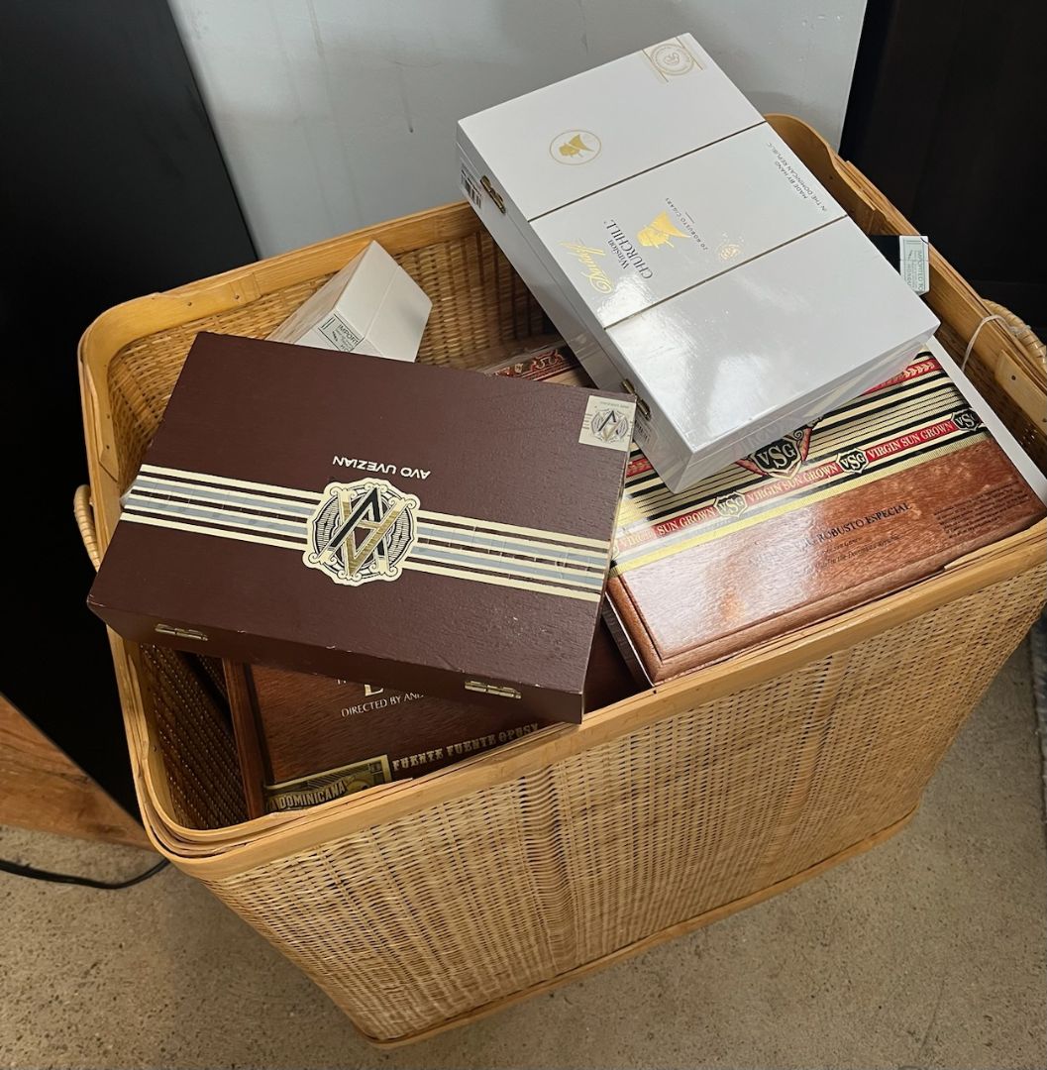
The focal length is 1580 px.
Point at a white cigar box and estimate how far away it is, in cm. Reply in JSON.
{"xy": [685, 256], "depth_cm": 79.9}
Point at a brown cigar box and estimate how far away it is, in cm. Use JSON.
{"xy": [375, 522], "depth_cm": 72.7}
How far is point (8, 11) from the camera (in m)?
0.795
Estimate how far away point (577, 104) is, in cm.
84.2
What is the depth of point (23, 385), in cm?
83.4
